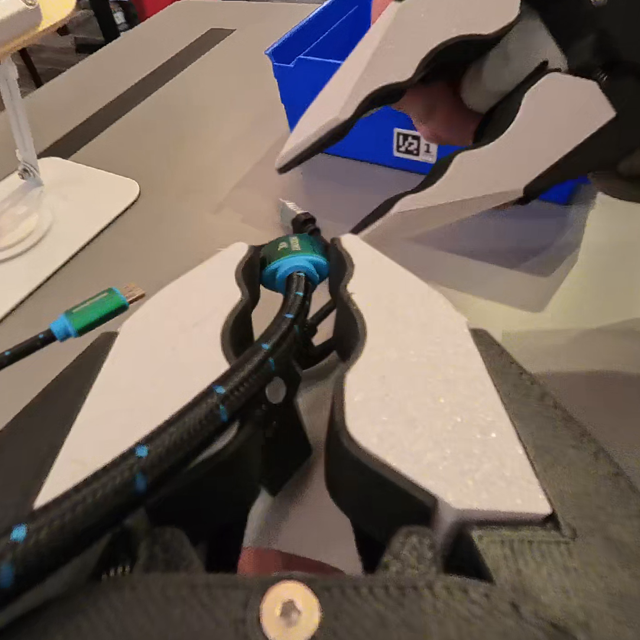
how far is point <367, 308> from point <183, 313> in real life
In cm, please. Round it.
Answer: 4
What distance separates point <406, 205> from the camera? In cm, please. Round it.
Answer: 15
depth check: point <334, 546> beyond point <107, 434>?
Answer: Yes
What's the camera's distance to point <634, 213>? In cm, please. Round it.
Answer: 39
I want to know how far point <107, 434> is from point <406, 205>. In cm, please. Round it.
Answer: 11
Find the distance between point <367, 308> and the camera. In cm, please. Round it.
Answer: 10
